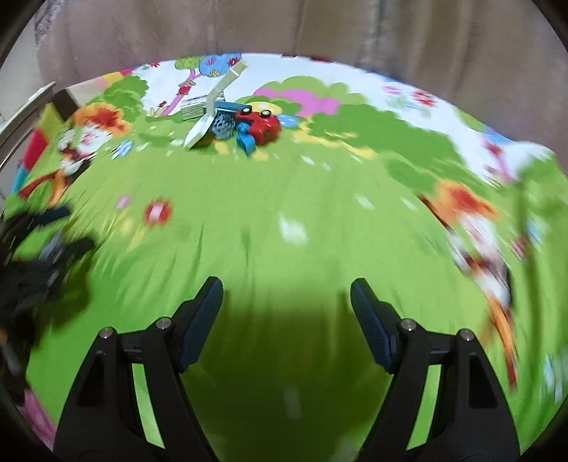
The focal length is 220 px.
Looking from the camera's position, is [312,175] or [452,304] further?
[312,175]

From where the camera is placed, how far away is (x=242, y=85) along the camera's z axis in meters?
0.330

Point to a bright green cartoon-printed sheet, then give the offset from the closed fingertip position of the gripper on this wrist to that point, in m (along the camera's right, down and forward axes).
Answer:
[284,198], offset (-0.003, -0.056, 0.062)

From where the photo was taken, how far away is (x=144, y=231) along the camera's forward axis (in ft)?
0.543

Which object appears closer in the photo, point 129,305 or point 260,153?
point 129,305

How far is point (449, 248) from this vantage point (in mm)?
161

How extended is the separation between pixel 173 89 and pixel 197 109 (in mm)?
141

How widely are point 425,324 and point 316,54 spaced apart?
421mm

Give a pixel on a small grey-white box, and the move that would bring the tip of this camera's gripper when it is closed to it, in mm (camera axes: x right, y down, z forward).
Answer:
(194,107), offset (-145, -213, 153)

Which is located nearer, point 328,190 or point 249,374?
point 249,374

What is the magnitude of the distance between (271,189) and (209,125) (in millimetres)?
118

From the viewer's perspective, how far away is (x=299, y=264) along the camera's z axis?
0.152 metres

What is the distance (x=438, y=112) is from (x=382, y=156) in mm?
187

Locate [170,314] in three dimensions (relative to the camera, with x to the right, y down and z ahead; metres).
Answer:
(-0.080, 0.064, 0.125)

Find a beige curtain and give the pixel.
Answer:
[354, 32]

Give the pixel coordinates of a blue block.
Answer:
(247,140)

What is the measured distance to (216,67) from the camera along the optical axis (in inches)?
13.43

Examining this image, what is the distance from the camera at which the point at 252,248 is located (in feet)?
0.523

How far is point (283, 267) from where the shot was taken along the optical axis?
0.494 ft

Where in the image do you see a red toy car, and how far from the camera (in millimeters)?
[260, 126], 227 millimeters

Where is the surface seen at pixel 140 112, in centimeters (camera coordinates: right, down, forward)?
(-27.9, -20.6, 30.8)

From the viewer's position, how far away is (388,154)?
243 mm
